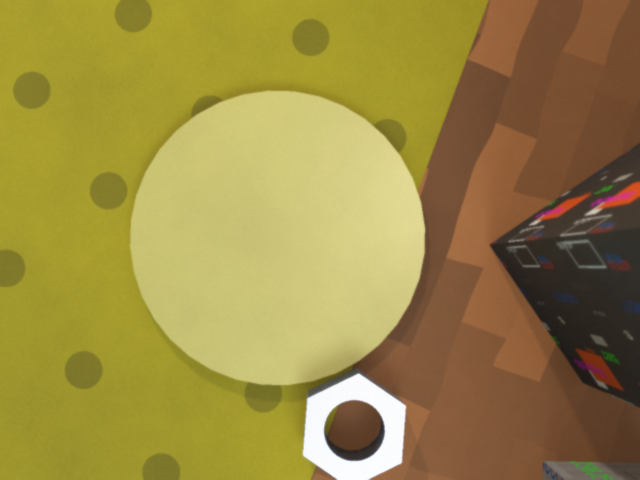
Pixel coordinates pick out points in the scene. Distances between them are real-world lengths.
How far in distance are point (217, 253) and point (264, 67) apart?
0.221 feet

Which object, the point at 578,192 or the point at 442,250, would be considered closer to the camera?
the point at 578,192

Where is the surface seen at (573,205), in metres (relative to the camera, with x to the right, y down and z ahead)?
(0.075, -0.010, 0.251)

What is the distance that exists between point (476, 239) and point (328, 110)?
6.8cm

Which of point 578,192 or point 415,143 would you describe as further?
point 415,143

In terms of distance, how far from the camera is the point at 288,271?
11.45 inches

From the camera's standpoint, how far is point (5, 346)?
11.57 inches

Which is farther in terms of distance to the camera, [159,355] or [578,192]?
[159,355]

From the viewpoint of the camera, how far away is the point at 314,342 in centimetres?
29.0

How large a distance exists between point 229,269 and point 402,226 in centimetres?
6.1

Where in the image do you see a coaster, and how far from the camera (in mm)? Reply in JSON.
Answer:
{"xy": [277, 237], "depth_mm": 291}

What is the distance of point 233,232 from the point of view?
291mm

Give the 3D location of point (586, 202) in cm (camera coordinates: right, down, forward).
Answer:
(7.5, -1.1, 23.9)

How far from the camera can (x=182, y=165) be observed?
29.2cm

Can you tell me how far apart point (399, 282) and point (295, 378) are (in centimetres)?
4.8

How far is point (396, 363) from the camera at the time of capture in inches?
11.59

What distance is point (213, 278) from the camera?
29.1 cm

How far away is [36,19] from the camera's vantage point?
29.7cm
